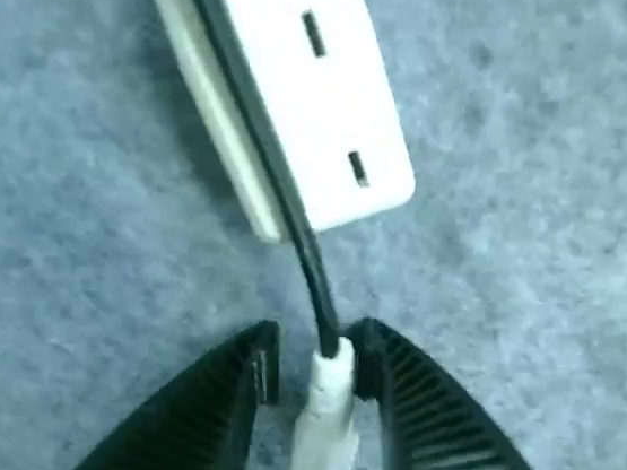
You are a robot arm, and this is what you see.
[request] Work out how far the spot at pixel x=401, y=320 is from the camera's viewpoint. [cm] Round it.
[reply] About 12cm
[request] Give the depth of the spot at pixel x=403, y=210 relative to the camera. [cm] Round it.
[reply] About 11cm
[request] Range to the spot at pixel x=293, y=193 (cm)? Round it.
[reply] About 8cm
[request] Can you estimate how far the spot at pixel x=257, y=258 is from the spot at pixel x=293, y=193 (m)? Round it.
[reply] About 0.03m
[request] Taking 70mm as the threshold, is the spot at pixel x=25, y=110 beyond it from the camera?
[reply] Yep
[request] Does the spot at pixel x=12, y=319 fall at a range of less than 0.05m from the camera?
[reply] Nope
